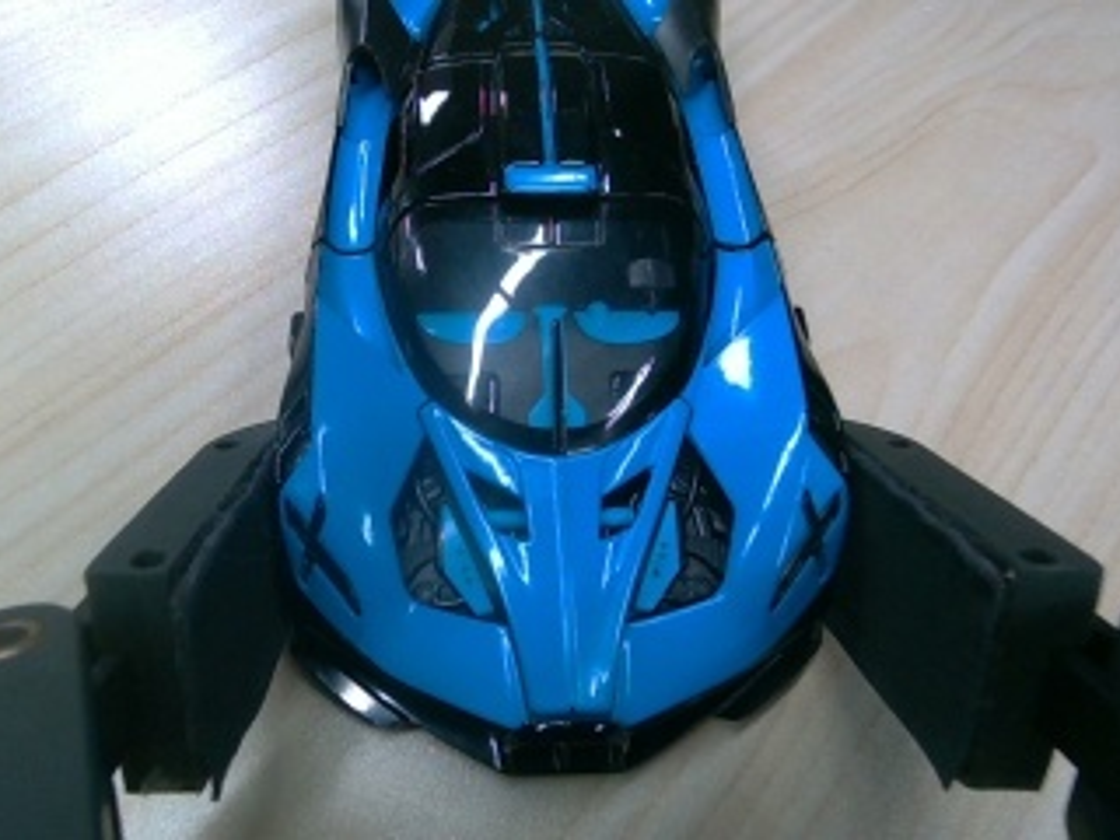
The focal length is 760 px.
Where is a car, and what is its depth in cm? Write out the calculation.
Position in the image: (558, 474)
Edges: (288, 386), (824, 386)
Apparent size = 824 − 288 = 536 px
True size ≈ 5.9 cm
Depth = focal length × true size / apparent size = 760 × 5.9 / 536 = 8.4 cm
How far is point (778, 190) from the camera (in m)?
0.143
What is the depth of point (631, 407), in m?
0.081
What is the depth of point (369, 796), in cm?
9.1
